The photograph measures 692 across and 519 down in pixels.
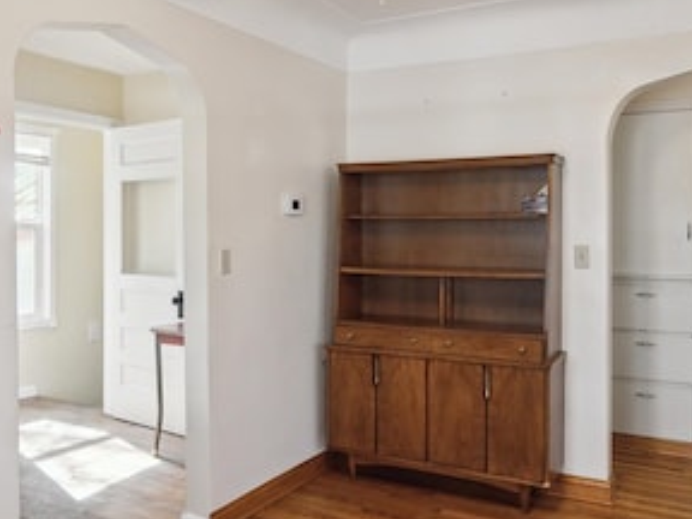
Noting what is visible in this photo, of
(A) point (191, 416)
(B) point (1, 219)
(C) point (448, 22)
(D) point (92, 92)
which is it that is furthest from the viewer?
(D) point (92, 92)

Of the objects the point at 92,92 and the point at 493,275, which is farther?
the point at 92,92

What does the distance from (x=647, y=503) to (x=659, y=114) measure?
7.49 ft

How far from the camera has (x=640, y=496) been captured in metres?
3.65

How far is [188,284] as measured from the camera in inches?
121

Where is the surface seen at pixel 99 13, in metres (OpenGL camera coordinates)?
(-0.91, 0.91, -2.45)

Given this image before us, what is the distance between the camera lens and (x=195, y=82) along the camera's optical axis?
9.64 feet

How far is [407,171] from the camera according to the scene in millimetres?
3885

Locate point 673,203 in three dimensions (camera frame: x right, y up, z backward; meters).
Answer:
(2.01, 0.35, -4.23)

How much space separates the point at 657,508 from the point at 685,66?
7.24ft

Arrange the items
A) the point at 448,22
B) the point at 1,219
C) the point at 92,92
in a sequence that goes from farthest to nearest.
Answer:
the point at 92,92 → the point at 448,22 → the point at 1,219

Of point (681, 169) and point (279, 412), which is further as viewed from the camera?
point (681, 169)

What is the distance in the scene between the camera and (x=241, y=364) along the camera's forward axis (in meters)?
3.25

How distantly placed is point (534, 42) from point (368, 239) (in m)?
1.44

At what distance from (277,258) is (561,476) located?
1884 millimetres

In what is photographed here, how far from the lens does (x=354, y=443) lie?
3.74m

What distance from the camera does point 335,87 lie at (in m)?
4.03

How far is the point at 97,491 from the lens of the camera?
3568 mm

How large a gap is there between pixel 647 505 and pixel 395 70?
2.73 m

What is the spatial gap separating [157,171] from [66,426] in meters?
1.88

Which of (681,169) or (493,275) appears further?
(681,169)

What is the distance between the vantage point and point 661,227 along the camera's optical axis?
427 centimetres

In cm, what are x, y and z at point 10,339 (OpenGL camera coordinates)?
(-109, -26, -216)
